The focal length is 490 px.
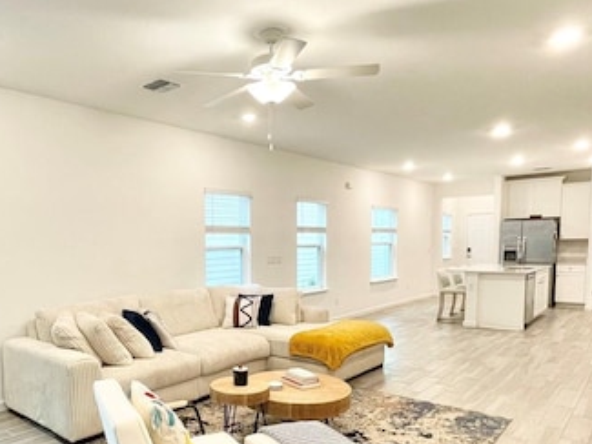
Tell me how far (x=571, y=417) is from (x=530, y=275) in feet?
14.5

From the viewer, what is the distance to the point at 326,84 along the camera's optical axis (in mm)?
4535

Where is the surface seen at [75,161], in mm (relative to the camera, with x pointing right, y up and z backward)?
(-2127, 585, -4404)

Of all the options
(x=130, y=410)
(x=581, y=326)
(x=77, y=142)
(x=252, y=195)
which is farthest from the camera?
(x=581, y=326)

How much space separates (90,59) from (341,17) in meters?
1.76

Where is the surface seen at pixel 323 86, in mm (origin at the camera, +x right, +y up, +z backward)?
(173, 1164, -4576)

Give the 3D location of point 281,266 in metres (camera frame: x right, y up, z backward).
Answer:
(-0.29, -0.69, -7.34)

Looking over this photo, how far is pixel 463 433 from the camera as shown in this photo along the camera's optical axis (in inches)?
148

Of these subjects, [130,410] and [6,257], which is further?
[6,257]

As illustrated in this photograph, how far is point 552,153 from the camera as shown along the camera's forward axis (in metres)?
8.64

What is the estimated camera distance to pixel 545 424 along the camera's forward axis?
13.4 ft

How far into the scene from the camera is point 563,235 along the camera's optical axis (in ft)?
36.0

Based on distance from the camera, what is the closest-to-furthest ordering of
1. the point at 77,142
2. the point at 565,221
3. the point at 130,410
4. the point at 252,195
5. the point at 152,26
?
the point at 130,410
the point at 152,26
the point at 77,142
the point at 252,195
the point at 565,221

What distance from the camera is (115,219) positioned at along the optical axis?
15.6ft

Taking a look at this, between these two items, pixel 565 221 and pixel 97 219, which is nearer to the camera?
pixel 97 219

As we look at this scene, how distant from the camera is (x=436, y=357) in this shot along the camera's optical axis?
20.4 ft

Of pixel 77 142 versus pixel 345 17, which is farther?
pixel 77 142

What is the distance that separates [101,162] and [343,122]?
2.80 m

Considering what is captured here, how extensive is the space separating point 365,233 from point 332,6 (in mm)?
6788

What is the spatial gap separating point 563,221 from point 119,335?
32.1ft

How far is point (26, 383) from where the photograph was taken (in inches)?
133

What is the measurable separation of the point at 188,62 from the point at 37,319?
2489mm

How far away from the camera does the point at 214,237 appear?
620 centimetres
